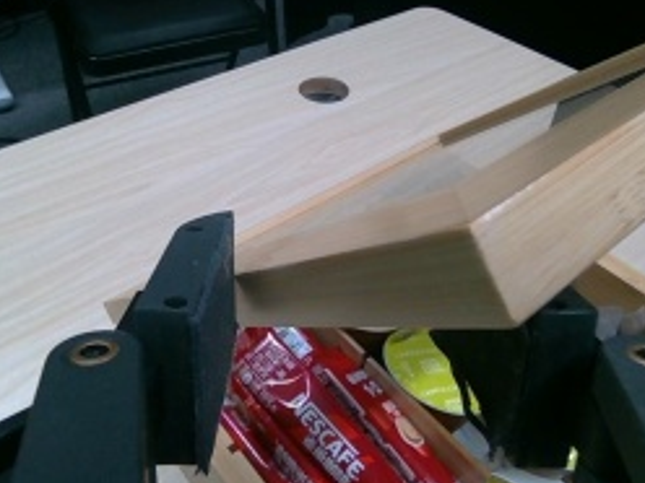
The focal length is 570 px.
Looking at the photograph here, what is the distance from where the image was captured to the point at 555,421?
0.268 feet

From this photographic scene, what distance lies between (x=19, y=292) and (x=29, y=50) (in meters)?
1.829

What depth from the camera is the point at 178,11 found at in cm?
112.6

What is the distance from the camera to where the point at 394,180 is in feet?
1.047

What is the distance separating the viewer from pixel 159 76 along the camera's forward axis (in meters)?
1.712

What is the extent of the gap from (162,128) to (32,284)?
0.624ft

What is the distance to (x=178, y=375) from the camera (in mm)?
76

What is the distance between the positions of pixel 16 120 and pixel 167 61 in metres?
0.726

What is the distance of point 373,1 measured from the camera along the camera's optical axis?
1.594 meters

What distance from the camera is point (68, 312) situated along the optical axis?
13.56 inches

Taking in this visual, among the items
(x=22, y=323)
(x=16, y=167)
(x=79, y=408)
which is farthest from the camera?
(x=16, y=167)

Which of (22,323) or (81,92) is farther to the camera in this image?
(81,92)

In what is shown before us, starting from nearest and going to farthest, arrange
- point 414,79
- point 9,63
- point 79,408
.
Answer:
point 79,408, point 414,79, point 9,63

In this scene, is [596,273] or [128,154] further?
[128,154]

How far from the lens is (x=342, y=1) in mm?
1946

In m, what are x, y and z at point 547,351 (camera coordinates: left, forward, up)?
(-0.030, 0.078, -0.015)

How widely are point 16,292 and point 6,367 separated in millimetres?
57

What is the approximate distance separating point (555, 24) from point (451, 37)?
0.597m

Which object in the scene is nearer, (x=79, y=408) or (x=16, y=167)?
(x=79, y=408)

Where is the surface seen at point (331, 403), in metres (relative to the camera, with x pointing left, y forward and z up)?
(-0.003, 0.226, -0.065)

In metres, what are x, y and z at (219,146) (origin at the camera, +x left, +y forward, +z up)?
(0.088, 0.477, 0.081)

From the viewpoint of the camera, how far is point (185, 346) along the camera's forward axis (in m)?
0.075

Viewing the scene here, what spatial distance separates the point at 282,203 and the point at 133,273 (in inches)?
4.83
